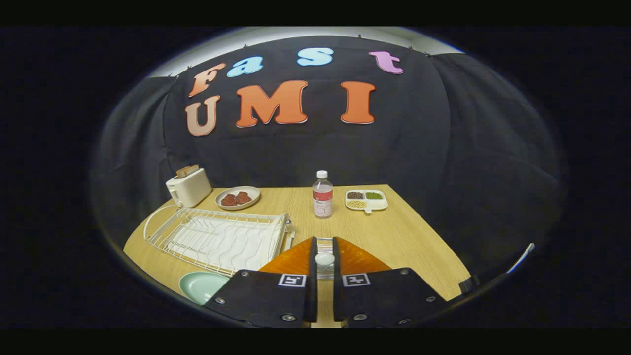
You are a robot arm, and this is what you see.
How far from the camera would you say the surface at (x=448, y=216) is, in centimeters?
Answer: The depth is 69.6 cm.
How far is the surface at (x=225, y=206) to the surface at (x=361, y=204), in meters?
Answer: Straight line: 0.528 m.
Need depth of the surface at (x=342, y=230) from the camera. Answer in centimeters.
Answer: The camera is 46.7 cm from the surface at (x=342, y=230).
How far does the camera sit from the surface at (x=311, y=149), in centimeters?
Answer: Looks like 73.2 cm.
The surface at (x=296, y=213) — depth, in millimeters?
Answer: I'd say 556 mm.
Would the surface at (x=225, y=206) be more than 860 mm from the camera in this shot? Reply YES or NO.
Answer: NO
